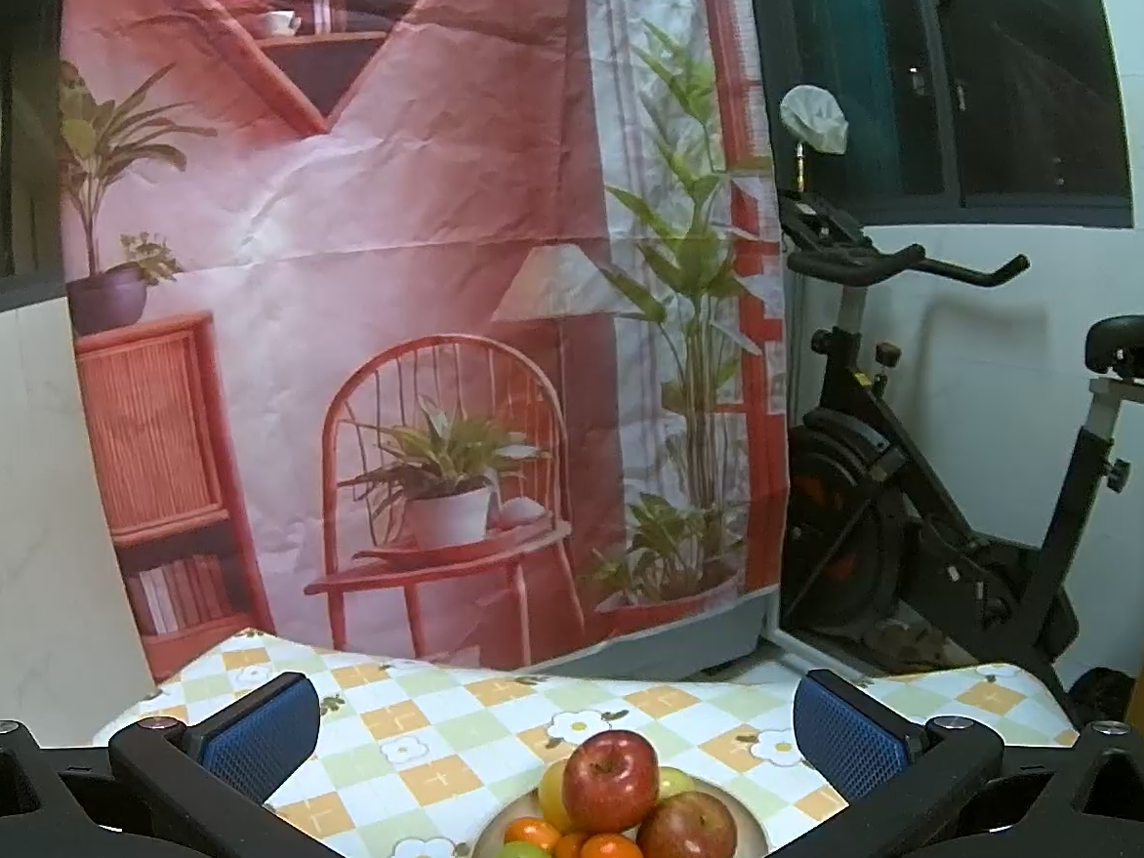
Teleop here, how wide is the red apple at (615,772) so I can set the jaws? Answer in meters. around 0.058 m
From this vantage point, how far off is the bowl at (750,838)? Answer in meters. around 0.439 m
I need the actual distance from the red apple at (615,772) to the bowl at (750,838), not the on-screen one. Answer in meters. around 0.115 m
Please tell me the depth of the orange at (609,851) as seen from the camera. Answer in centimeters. around 39.4 cm
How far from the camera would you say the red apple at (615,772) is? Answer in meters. around 0.416 m
